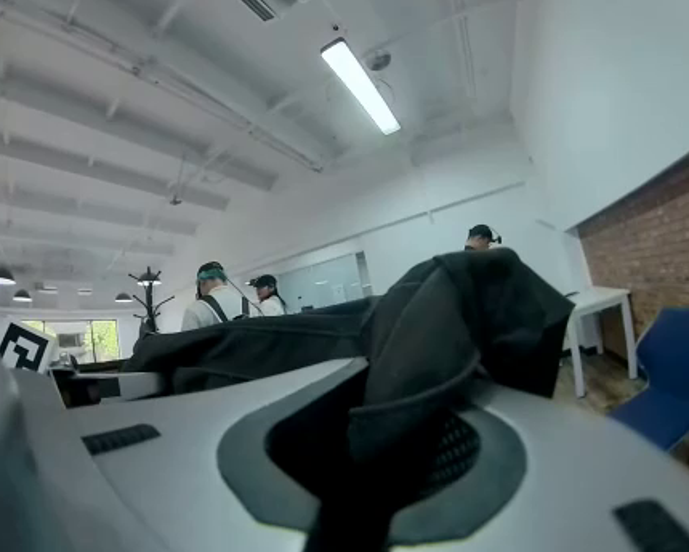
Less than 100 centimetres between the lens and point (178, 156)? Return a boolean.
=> False
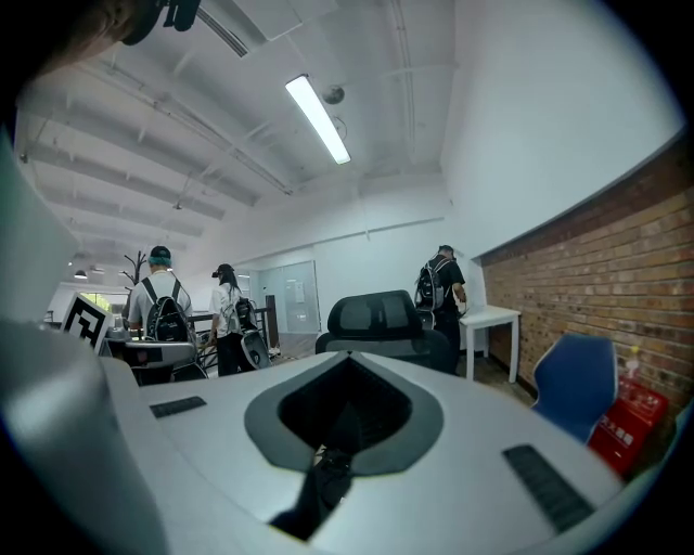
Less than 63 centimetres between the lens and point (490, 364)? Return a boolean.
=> False
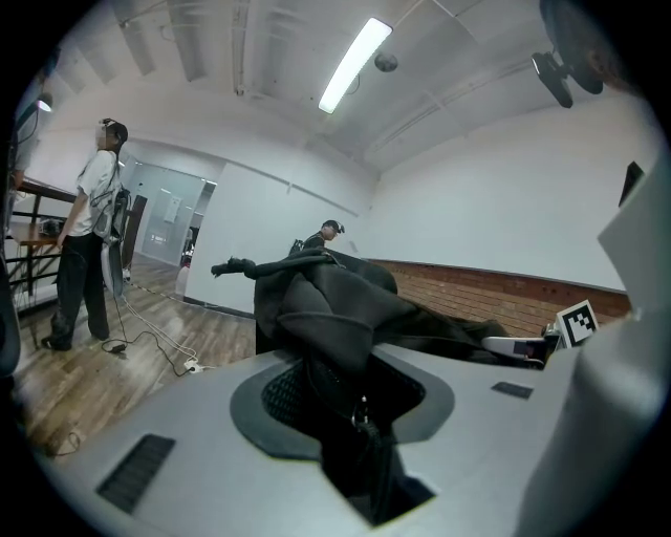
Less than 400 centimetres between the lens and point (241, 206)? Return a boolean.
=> True
